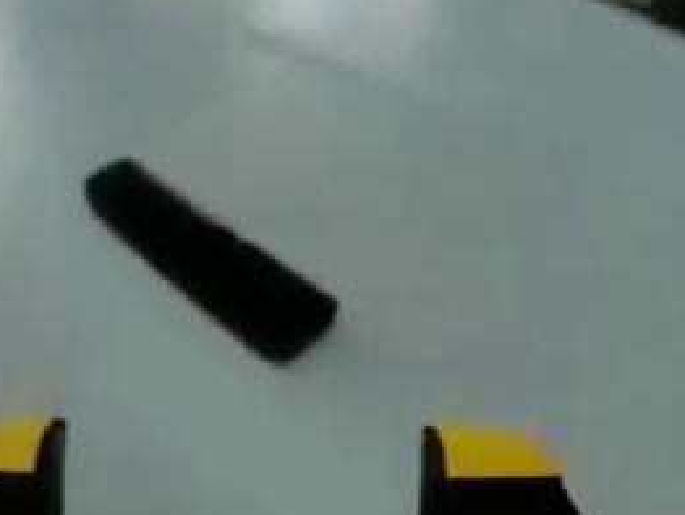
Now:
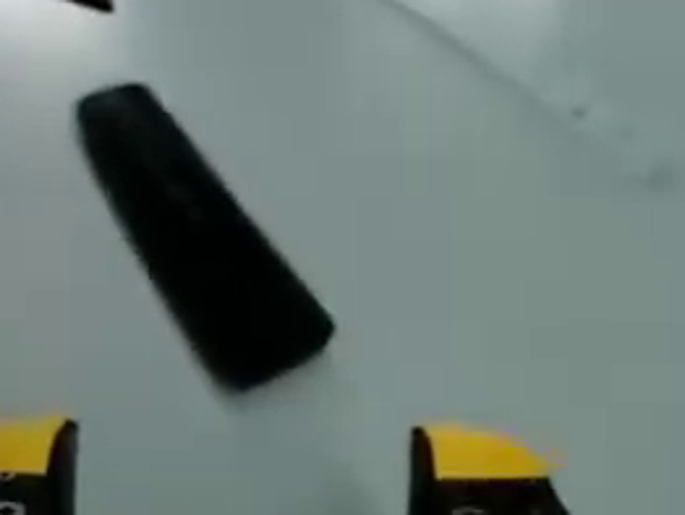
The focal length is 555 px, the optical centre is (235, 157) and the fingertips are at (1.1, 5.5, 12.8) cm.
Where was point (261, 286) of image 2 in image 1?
[274, 287]
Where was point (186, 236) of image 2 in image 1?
[206, 262]
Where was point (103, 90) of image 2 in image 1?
[101, 169]
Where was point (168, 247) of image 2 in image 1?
[189, 269]
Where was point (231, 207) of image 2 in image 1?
[228, 233]
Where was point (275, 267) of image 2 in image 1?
[280, 270]
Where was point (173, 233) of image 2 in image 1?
[190, 260]
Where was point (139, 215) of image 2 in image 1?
[160, 254]
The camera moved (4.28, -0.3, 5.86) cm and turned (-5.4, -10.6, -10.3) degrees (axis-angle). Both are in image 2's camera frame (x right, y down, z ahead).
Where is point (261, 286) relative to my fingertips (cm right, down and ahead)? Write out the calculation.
Match in image 1: (274, 287)
Lens distortion: small
With the camera's turn undone = (274, 287) rotated by (5.4, 10.6, 10.3) degrees = (358, 250)
Parallax in x = 358 - 261 = 97 px
Pixels from centre = 358 - 235 = 123 px
Depth = (focal length · move right - pixels from centre · move ahead) / parallax = (555 · 4.28 - 123 · 5.86) / 97 = (2375.4 - 720.78) / 97 = 1654.62 / 97 = 17.1 cm
Right of the camera = (x - centre x) · depth / focal length = (261 - 235) · 17.1 / 555 = 0.8 cm
Down from the camera = (y - centre y) · depth / focal length = (286 - 157) · 17.1 / 555 = 4.0 cm
Offset = (right, down, depth) - fingertips = (0.8, 4.0, 17.1) - (1.1, 5.5, 12.8) = (-0.3, -1.5, 4.3) cm
Would the fingertips close on that exact spot? no
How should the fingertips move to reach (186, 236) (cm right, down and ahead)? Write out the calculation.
Match in image 1: (206, 262)
Lens distortion: small
With the camera's turn undone = (206, 262) rotated by (5.4, 10.6, 10.3) degrees = (295, 212)
Parallax in x = 295 - 186 = 109 px
Pixels from centre = 295 - 235 = 60 px
Depth = (focal length · move right - pixels from centre · move ahead) / parallax = (555 · 4.28 - 60 · 5.86) / 109 = (2375.4 - 351.6) / 109 = 2023.8 / 109 = 18.6 cm
Right of the camera = (x - centre x) · depth / focal length = (186 - 235) · 18.6 / 555 = -1.6 cm
Down from the camera = (y - centre y) · depth / focal length = (236 - 157) · 18.6 / 555 = 2.6 cm
Offset = (right, down, depth) - fingertips = (-1.6, 2.6, 18.6) - (1.1, 5.5, 12.8) = (-2.7, -2.9, 5.8) cm
Would the fingertips close on that exact spot? no
